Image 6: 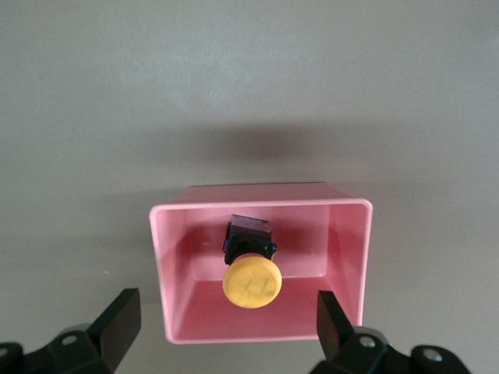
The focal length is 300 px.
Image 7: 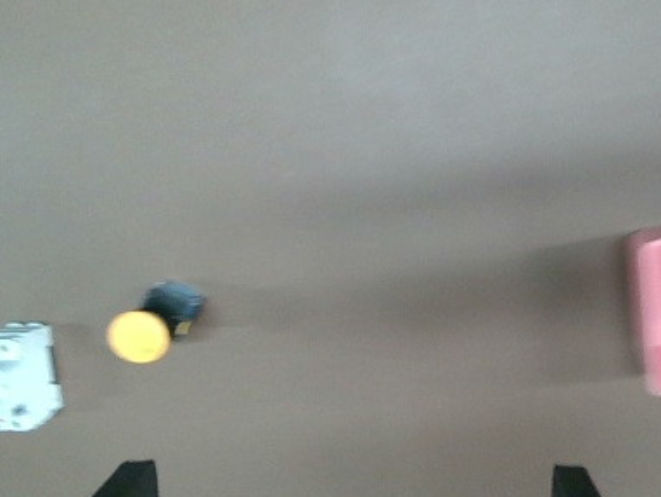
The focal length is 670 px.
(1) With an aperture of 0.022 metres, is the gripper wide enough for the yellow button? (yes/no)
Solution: no
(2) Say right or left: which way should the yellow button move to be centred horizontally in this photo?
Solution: right
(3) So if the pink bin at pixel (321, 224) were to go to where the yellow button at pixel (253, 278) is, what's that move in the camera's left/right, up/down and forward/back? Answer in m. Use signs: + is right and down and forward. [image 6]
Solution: (-0.062, 0.026, -0.079)
